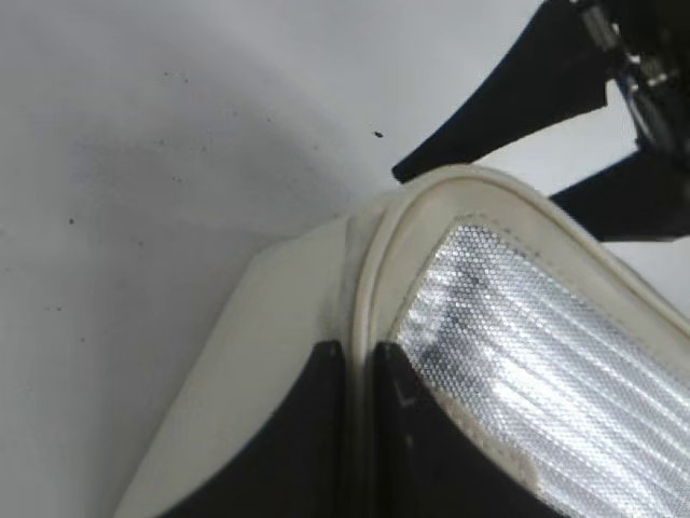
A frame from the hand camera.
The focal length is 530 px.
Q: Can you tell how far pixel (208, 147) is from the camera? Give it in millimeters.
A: ~238 millimetres
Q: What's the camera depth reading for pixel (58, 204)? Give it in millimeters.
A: ~218 millimetres
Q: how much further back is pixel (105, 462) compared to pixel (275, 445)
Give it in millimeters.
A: ~142 millimetres
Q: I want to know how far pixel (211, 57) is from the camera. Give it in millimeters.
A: ~241 millimetres
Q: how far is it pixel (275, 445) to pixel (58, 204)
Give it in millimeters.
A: ~181 millimetres
